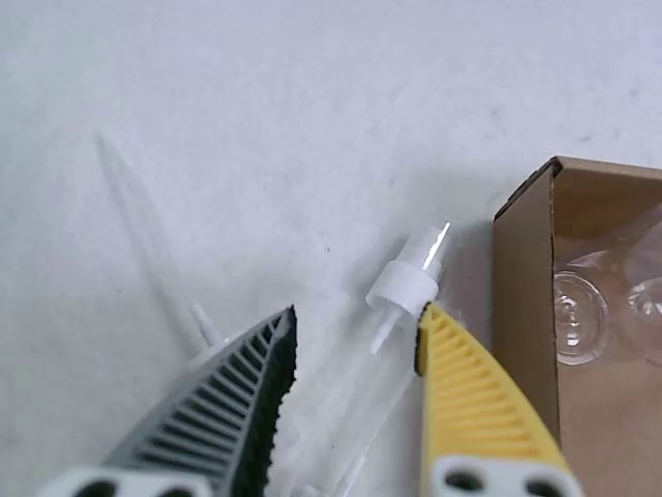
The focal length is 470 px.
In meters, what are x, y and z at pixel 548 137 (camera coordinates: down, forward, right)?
(-0.056, 0.233, 0.107)

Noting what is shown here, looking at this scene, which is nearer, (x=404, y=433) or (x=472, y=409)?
(x=472, y=409)

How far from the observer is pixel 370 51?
0.793 ft

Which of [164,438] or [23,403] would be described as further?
[23,403]

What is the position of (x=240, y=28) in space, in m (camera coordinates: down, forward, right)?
(-0.112, 0.238, -0.047)

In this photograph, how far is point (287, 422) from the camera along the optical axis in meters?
0.172

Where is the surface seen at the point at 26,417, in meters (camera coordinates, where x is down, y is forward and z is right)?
(0.059, 0.163, -0.107)

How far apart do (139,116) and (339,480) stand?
17.5 centimetres

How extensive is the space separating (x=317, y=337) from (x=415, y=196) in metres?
0.079

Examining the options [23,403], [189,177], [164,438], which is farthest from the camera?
[189,177]

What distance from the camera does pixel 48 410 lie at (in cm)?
16.5

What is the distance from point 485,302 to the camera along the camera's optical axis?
0.651 ft

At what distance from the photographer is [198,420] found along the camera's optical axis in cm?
9.0

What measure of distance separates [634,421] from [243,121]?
20.7 centimetres

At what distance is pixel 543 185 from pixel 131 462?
154 millimetres

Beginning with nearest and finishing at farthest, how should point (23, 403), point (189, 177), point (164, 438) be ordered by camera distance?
point (164, 438) < point (23, 403) < point (189, 177)

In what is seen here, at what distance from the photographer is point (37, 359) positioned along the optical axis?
0.560 feet

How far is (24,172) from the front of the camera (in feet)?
0.647

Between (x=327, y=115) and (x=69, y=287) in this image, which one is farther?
(x=327, y=115)

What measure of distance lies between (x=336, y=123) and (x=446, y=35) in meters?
0.084

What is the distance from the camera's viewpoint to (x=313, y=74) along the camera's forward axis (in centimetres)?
23.3

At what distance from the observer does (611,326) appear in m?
0.194
